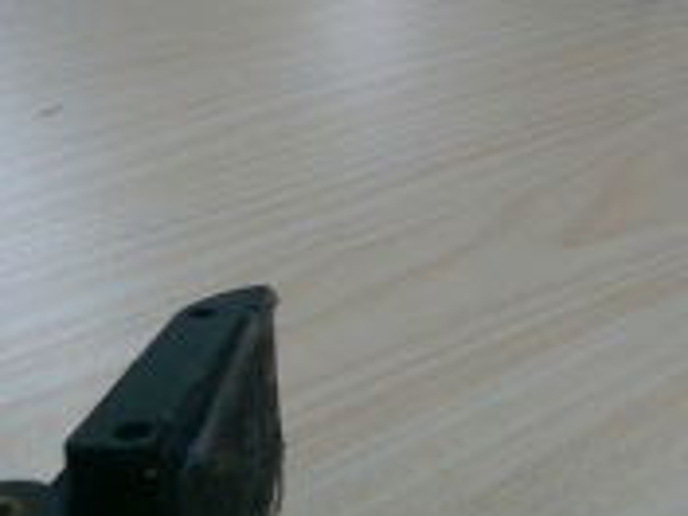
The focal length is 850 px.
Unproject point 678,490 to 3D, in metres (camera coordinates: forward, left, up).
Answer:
(0.155, -0.064, -0.045)

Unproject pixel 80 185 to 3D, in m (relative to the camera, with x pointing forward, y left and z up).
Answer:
(0.253, 0.074, 0.020)

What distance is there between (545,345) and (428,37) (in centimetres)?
19.6

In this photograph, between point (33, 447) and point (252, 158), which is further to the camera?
point (252, 158)

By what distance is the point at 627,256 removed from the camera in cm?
22.0

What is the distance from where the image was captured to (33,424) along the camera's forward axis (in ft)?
0.578

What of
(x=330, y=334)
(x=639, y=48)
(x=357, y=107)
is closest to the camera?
(x=330, y=334)

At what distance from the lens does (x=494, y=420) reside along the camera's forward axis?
0.566 feet

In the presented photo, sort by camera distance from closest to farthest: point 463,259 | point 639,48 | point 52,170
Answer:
1. point 463,259
2. point 52,170
3. point 639,48

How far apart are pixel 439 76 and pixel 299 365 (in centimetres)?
16.7

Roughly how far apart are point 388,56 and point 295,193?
10.9 centimetres

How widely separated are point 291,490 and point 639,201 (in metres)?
0.143

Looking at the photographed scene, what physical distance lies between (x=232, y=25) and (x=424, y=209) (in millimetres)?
160

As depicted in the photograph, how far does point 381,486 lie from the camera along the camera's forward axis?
16.0 cm

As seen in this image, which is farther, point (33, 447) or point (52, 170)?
point (52, 170)

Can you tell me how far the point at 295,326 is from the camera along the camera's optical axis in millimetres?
199

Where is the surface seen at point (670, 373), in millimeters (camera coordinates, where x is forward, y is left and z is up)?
(183, -73, -26)

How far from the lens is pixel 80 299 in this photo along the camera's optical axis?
209 mm

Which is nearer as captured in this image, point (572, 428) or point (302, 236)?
point (572, 428)

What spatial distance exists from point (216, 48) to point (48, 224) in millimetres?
129

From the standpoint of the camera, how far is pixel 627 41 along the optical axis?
1.157 feet

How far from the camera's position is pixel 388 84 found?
0.313 meters

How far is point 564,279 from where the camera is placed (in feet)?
0.695
